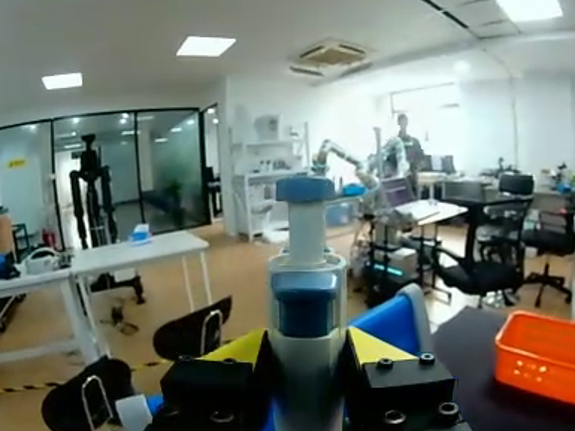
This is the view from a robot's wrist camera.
Input: What's the distance to the spot at pixel (420, 384) from the camera position? Measure in m.
Output: About 0.06 m.
Input: How big is the depth gap between the spot at pixel (159, 106) and the spot at pixel (208, 24)? Measure in m.
Output: About 2.50 m.
Input: What's the distance from my viewpoint to the spot at pixel (168, 188)? Measure in m.
Output: About 5.57 m.
Input: the depth at the spot at pixel (378, 48)? Measure in m.
Output: About 3.65 m.
Input: How far does the camera sit from the spot at pixel (268, 191)? Measure in m.
Output: About 4.77 m.
Input: How far is the spot at pixel (75, 129) from where the picture was taken? Measure in m.
Output: About 4.54 m.
